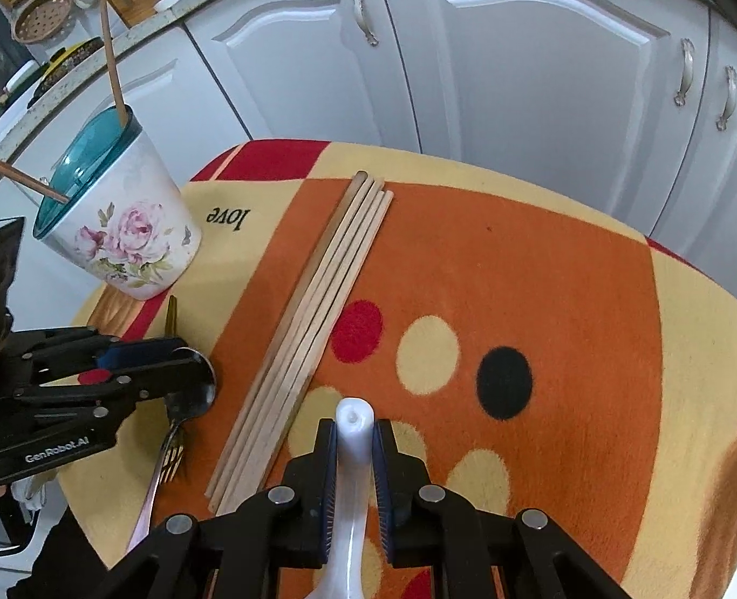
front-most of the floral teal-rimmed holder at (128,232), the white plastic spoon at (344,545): white plastic spoon
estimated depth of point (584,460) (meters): 0.112
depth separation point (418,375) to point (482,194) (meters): 0.056
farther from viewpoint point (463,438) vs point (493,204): point (493,204)
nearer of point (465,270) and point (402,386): point (402,386)
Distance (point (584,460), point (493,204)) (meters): 0.159
